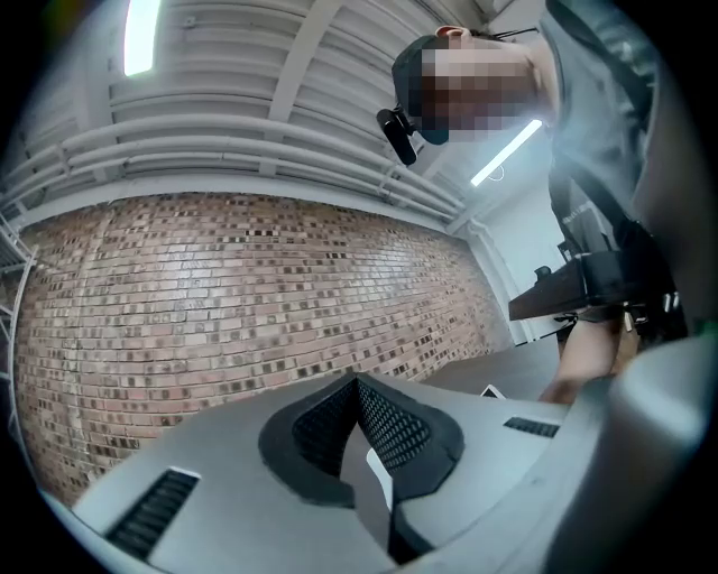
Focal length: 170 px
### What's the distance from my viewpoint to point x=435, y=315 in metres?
Around 1.50 m.

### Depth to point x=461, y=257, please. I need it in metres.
Around 2.57 m.

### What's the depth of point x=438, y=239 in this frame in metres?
Around 2.37 m.

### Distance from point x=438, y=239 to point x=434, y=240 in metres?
Around 0.15 m.

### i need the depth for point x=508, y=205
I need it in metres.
Around 2.33 m.

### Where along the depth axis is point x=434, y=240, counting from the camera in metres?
Around 2.27 m.

